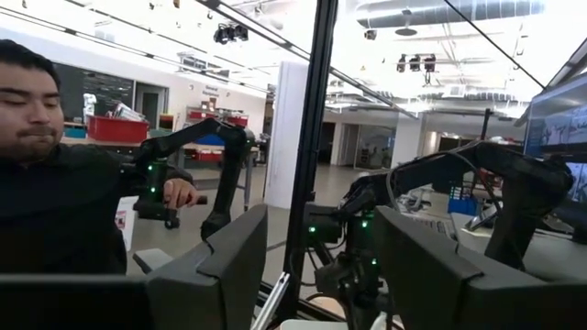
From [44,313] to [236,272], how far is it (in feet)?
0.13

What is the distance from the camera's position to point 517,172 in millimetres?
427

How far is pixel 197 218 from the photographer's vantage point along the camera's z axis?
3.67m

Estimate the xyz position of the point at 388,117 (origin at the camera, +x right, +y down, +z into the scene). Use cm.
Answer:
(162.7, -82.3, 509.9)

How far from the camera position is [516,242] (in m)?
0.45

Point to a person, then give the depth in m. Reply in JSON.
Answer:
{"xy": [55, 184], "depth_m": 0.585}

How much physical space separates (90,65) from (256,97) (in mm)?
2531

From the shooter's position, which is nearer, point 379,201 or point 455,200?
point 379,201

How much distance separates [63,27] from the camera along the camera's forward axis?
3966mm

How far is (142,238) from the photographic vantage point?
2.93 meters

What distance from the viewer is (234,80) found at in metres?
5.22

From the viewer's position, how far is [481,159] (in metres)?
0.45

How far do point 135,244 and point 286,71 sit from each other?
2783 mm

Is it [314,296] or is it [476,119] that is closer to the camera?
[314,296]

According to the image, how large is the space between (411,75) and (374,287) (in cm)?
510.1

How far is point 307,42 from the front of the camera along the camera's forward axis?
3.93 m

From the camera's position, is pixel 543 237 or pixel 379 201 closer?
pixel 379 201

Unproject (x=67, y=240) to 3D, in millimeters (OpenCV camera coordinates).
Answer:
(-456, 151, 593)
